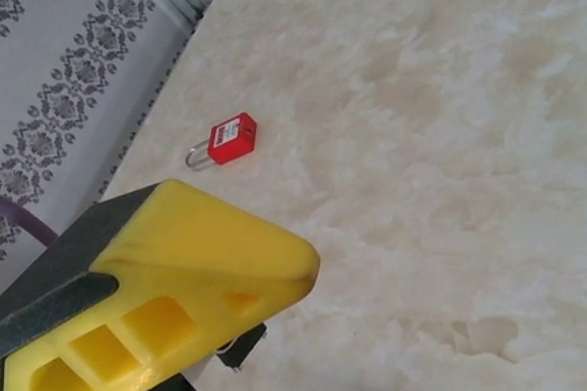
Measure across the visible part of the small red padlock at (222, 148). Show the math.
Physical span ≈ 4.1 cm
Opposite edges: (213, 127), (229, 162)
Apparent span = √((229 - 213)² + (162 - 127)²) = 38 px
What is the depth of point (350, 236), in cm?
40.9
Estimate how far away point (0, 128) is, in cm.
65.5
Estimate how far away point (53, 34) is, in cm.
68.8
